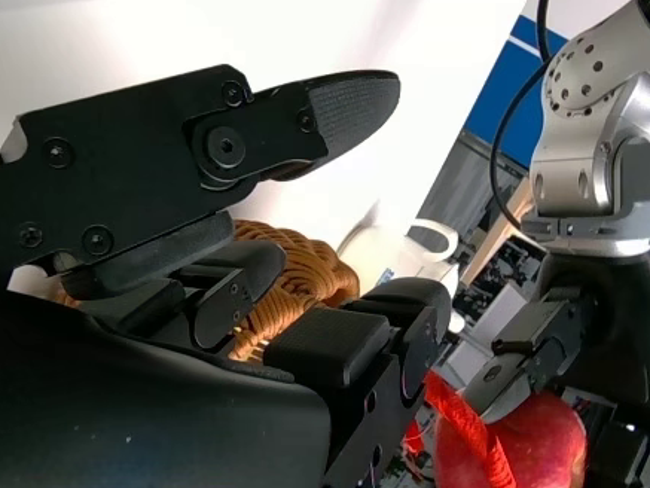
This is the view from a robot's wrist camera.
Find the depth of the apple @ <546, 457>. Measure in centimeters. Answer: 24.9
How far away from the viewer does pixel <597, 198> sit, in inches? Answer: 11.4
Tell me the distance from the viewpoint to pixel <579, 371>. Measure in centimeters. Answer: 32.5
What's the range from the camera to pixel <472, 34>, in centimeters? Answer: 53.0
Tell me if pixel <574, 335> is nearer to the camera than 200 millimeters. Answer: No.
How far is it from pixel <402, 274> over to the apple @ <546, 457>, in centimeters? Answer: 29.7
